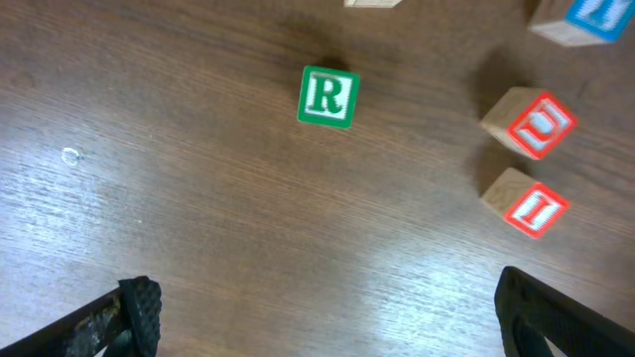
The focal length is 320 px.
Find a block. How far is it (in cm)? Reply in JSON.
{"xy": [530, 120], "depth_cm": 18.0}
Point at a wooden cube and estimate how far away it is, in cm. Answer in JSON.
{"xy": [578, 23], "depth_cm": 16.2}
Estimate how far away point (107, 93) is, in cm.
20.3
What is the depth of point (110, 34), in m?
0.191
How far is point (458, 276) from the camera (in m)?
0.250
